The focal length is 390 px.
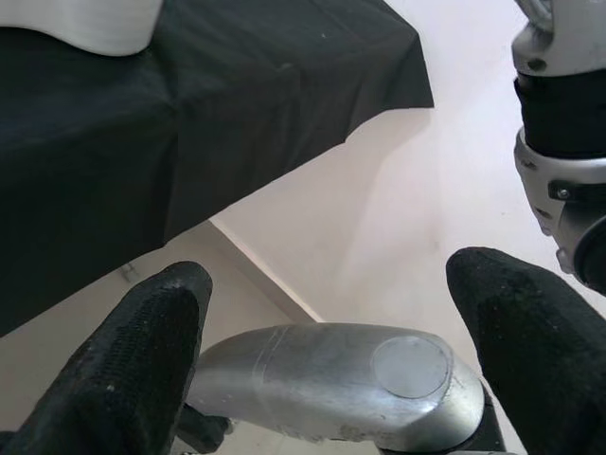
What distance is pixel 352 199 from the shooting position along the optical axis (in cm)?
82.5

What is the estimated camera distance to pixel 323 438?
0.332 meters

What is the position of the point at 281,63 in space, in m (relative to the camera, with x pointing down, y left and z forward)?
(-0.150, 0.020, 0.353)

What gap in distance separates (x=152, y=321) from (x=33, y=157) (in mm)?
166

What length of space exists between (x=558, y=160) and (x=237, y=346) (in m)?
0.332

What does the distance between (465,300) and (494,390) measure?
0.020m

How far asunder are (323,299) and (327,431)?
71.7 centimetres

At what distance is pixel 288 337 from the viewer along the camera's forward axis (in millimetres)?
372

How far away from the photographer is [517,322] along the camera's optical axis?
2.83 inches

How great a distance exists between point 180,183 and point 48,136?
113 millimetres

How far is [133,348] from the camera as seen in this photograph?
0.221ft

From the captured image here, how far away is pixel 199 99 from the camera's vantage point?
0.267m

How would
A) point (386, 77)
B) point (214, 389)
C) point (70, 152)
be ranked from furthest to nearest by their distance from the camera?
point (386, 77) → point (214, 389) → point (70, 152)

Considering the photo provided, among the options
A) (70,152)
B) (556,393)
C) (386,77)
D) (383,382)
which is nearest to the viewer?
(556,393)

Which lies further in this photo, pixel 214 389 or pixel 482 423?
pixel 214 389

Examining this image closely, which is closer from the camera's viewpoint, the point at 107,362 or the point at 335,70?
the point at 107,362

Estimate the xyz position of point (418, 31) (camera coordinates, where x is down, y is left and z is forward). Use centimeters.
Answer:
(-30.8, -18.2, 60.2)

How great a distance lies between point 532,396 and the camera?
0.068 metres

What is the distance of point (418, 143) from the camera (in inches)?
27.23

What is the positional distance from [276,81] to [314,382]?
26.6 centimetres

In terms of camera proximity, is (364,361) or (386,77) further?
(386,77)

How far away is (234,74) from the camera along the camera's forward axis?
29.6cm

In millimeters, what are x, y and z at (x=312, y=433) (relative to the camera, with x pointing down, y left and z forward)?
(179, -8, 333)
